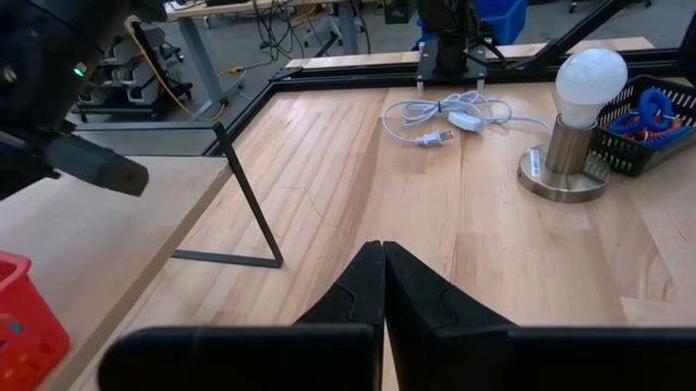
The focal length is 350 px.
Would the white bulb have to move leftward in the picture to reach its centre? Yes
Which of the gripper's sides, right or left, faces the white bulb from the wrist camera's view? Right
